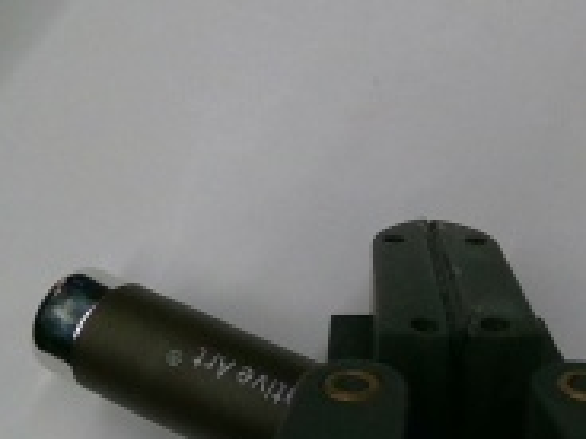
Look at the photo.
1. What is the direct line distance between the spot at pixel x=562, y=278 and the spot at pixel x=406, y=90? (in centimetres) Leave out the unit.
5.1
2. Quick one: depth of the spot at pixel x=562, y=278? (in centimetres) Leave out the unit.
11.6
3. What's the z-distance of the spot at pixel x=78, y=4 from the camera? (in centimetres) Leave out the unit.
18.3
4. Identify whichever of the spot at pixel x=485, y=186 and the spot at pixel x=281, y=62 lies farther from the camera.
spot at pixel x=281, y=62
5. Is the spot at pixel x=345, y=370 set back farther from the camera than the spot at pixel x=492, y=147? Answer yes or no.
no
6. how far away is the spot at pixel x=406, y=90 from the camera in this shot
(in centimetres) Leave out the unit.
14.3
